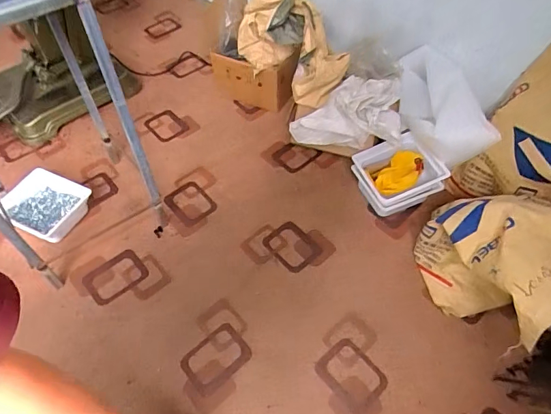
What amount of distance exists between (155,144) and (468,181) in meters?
1.28

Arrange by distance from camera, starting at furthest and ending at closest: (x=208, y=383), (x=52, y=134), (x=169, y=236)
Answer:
(x=52, y=134) → (x=169, y=236) → (x=208, y=383)

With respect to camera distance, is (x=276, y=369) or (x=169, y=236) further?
(x=169, y=236)

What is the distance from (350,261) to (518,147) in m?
0.64

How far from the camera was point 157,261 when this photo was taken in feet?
4.52

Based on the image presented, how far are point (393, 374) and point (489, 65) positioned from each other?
1075mm

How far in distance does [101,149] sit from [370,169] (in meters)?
1.08

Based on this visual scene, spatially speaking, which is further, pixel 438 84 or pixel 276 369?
pixel 438 84

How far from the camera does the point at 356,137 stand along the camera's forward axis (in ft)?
4.52

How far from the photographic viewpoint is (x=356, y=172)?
1452mm

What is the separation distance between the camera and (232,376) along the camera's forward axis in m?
1.16

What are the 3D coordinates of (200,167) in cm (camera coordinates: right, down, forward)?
(-30.0, -16.0, 161.2)

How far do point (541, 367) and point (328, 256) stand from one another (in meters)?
0.68

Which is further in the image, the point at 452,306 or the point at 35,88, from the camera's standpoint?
the point at 35,88

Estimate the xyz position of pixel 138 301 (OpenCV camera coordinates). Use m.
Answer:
(-0.439, 0.301, 1.280)

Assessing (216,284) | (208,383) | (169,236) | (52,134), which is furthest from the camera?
(52,134)

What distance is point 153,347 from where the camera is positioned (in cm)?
118.8

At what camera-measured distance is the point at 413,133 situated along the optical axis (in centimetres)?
141.7

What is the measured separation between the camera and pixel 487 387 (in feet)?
3.69

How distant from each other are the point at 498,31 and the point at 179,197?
1.27 m

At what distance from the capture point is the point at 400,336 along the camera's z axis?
120.6 centimetres

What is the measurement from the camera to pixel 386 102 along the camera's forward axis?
139.6cm

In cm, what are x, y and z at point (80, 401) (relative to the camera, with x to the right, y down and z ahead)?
(-14.6, 14.6, 30.1)
